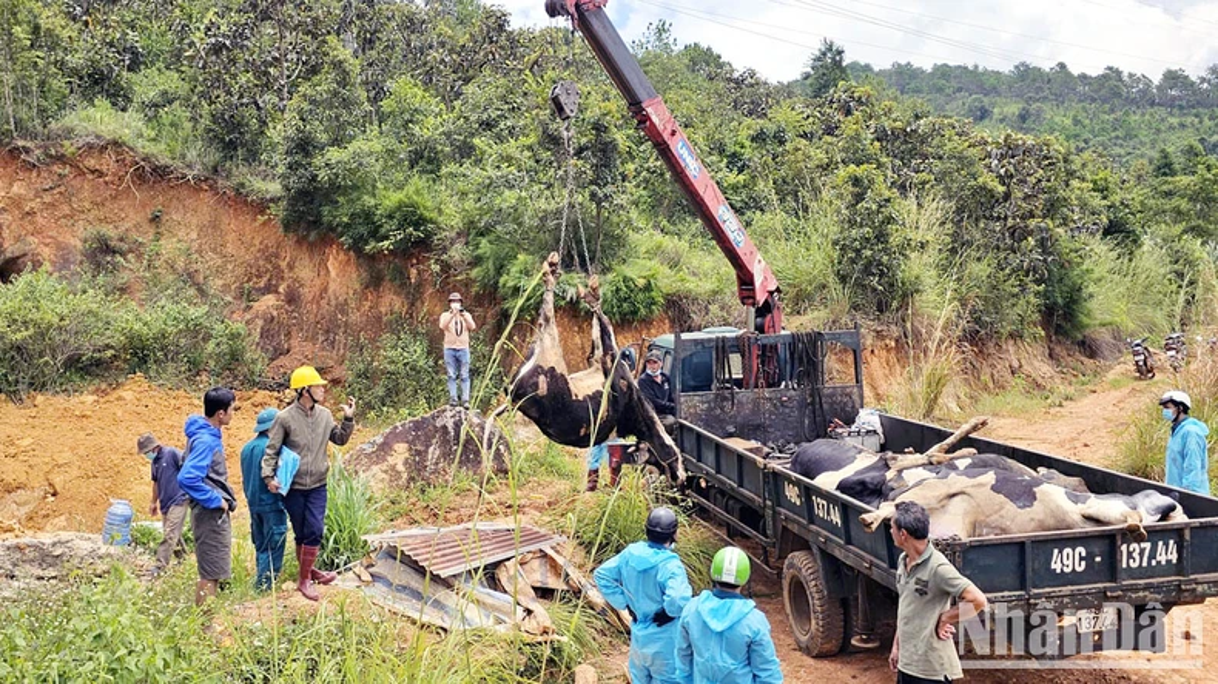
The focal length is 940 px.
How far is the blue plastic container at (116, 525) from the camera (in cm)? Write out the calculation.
Opposite edges: (121, 499), (115, 546)
Actual size ≈ 38.1 cm
Size in pixels = √((121 - 115)² + (546 - 499)²) = 47 px
Depth = focal length × actual size / size in pixels = 940 × 38.1 / 47 = 762.0 cm
